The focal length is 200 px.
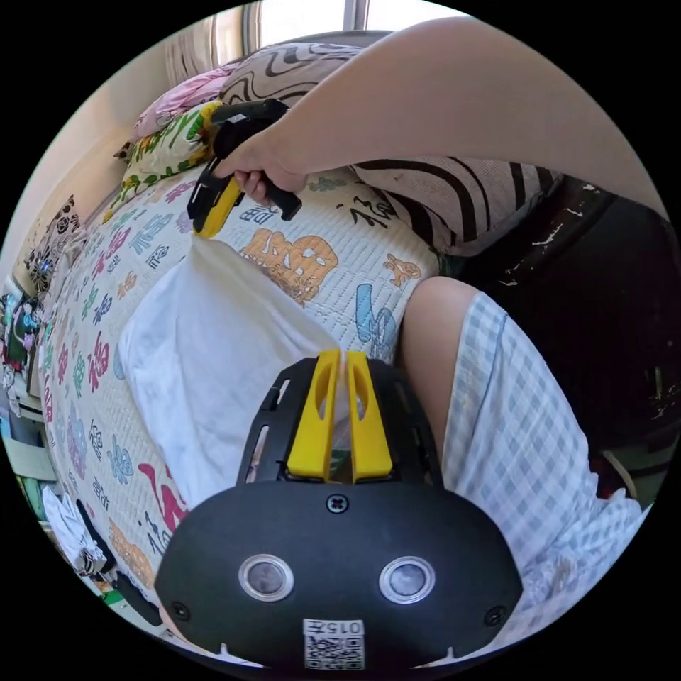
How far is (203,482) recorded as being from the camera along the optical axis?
17.4cm

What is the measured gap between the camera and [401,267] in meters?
0.28

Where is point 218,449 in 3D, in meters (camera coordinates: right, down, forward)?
(-0.147, 0.120, 0.188)

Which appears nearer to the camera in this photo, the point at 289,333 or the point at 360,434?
the point at 360,434

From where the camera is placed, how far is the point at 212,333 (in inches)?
9.11

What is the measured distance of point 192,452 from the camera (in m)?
0.18

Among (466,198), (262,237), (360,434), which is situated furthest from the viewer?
(262,237)

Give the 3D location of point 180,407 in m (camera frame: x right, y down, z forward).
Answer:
(-0.213, 0.079, 0.201)

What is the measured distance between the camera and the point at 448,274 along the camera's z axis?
12.69 inches

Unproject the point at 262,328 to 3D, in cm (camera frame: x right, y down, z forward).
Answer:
(-9.9, -2.2, 23.2)

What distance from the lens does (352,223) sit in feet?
1.02

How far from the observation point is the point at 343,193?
0.35 m

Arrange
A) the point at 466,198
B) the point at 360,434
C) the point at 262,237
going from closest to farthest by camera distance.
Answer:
the point at 360,434 < the point at 466,198 < the point at 262,237

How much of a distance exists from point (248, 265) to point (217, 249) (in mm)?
82

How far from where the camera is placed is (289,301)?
0.24m

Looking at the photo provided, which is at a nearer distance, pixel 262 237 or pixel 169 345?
pixel 169 345

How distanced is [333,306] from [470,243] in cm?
25.3

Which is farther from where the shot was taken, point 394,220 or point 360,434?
point 394,220

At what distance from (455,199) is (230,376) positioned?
0.39 meters

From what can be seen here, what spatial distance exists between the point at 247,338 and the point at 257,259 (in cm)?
13.7

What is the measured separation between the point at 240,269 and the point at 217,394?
182mm

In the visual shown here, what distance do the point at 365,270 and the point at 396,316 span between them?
0.08 metres

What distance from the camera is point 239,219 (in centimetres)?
31.5
